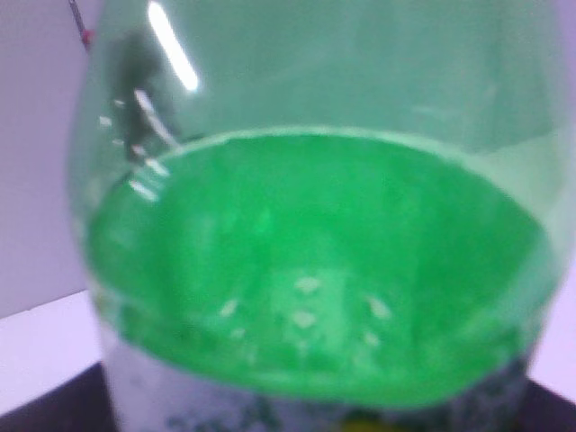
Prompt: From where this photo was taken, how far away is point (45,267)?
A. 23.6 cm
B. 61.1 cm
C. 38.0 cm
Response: C.

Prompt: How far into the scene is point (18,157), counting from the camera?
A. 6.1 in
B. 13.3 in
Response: B.

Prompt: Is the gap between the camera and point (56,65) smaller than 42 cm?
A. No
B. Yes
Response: B.

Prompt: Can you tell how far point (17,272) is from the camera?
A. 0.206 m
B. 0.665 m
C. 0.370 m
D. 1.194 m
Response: C.

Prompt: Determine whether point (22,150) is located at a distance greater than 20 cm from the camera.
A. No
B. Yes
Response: B.

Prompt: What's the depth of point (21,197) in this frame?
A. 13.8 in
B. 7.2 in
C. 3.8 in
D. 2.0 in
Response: A.

